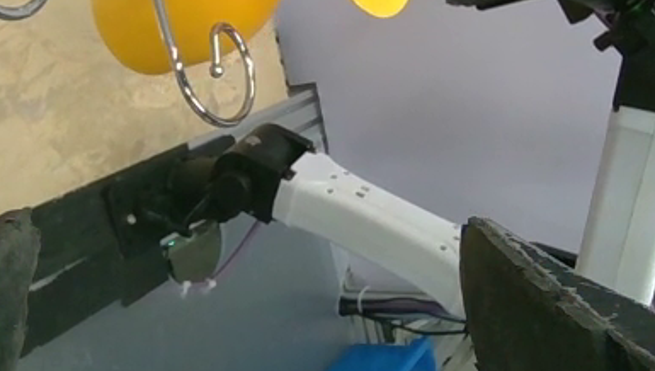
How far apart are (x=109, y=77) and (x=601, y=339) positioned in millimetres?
650

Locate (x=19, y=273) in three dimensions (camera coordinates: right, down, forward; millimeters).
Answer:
(-57, 16, 134)

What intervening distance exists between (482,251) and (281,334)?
790 mm

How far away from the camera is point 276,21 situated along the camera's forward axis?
97.4cm

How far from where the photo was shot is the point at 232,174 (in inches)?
26.07

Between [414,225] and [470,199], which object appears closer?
[414,225]

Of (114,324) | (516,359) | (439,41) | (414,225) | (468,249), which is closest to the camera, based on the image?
(516,359)

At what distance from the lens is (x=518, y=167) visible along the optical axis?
882 mm

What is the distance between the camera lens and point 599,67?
79.6cm

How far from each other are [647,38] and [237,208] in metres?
0.372

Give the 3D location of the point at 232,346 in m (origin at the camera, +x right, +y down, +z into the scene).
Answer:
(-0.106, 0.175, 0.820)

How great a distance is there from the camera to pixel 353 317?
104.4 cm

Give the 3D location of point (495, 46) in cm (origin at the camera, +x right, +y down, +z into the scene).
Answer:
(19.5, -16.2, 84.8)

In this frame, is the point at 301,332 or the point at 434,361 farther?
the point at 434,361

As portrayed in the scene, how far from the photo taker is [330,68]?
0.965 meters

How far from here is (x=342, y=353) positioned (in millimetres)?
1019

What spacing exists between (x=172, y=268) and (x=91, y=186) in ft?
0.421

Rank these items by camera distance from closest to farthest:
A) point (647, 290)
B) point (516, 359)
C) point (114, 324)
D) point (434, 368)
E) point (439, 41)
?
point (516, 359), point (647, 290), point (114, 324), point (439, 41), point (434, 368)

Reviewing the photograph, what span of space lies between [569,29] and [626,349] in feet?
2.534

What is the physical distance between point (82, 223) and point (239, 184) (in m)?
0.143

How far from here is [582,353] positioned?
0.304ft

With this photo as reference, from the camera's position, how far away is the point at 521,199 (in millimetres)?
893
